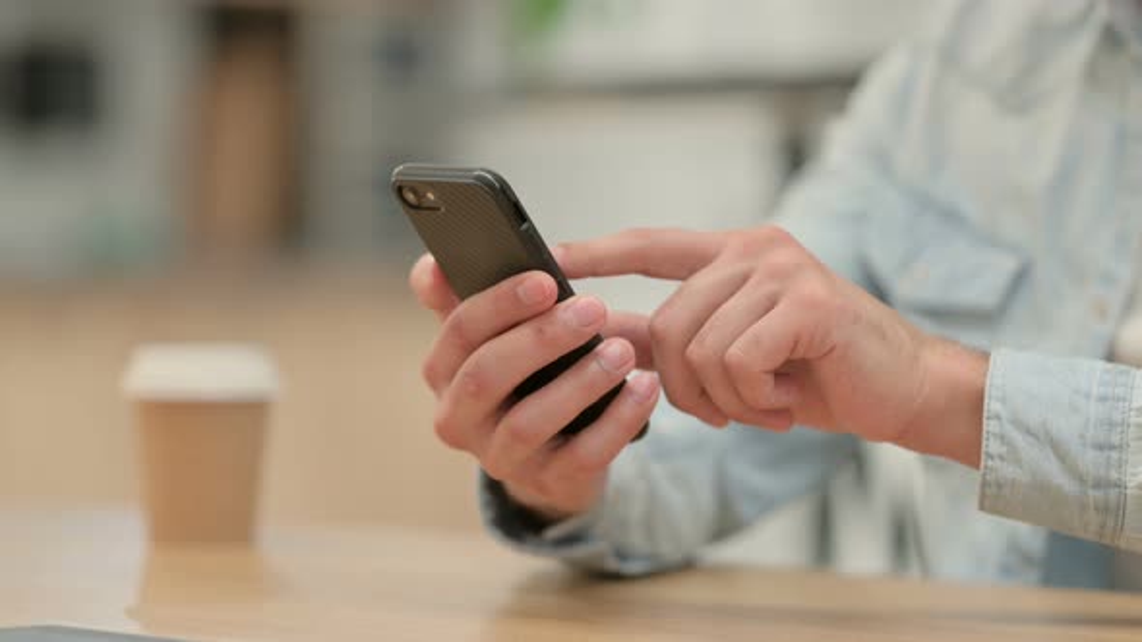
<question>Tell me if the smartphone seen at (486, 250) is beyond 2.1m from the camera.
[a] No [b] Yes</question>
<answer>[a] No</answer>
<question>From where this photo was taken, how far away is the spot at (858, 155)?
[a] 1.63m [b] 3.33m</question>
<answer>[a] 1.63m</answer>
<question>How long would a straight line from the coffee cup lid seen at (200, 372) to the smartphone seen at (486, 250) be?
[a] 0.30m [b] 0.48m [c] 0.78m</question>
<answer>[a] 0.30m</answer>
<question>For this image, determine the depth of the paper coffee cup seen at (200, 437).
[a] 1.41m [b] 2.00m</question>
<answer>[a] 1.41m</answer>
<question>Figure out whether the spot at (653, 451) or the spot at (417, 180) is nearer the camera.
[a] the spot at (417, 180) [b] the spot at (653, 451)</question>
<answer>[a] the spot at (417, 180)</answer>
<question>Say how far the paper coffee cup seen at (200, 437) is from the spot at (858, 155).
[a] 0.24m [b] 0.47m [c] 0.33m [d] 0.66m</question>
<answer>[b] 0.47m</answer>
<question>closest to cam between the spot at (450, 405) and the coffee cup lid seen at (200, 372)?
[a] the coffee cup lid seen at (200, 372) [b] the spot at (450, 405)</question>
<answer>[b] the spot at (450, 405)</answer>
